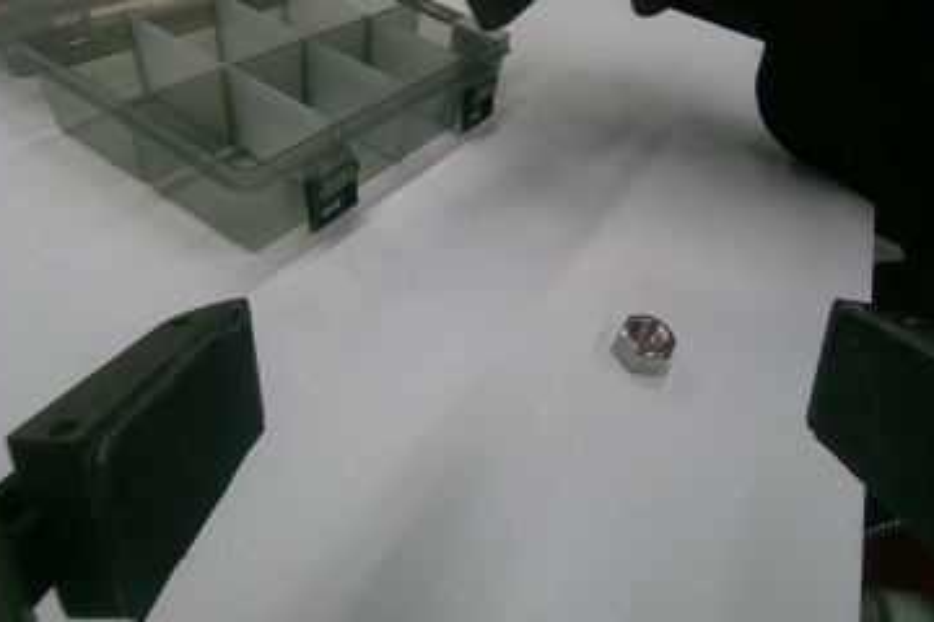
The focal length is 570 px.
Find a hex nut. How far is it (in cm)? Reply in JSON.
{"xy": [644, 343], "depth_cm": 21.4}
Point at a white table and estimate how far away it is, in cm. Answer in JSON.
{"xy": [470, 517], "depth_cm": 17.0}
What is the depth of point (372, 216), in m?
0.256
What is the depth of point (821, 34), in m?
0.302
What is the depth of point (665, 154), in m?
0.342
